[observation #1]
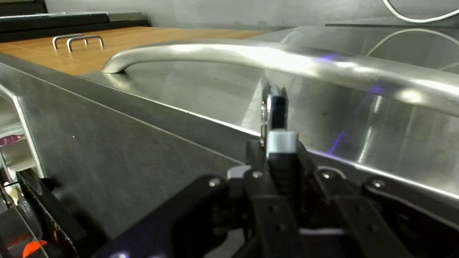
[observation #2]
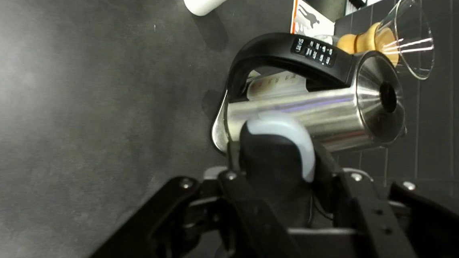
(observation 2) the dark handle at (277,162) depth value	152 millimetres
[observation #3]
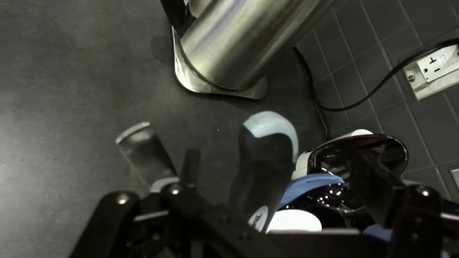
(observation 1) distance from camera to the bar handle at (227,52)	274 millimetres
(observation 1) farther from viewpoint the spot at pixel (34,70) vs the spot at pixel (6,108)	The spot at pixel (6,108)
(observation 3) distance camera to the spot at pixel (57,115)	325 millimetres
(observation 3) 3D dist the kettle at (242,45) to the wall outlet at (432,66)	244 millimetres
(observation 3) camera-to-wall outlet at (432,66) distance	380 millimetres
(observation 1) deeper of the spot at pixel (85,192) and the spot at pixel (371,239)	The spot at pixel (85,192)
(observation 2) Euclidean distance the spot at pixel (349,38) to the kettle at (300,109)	261 millimetres
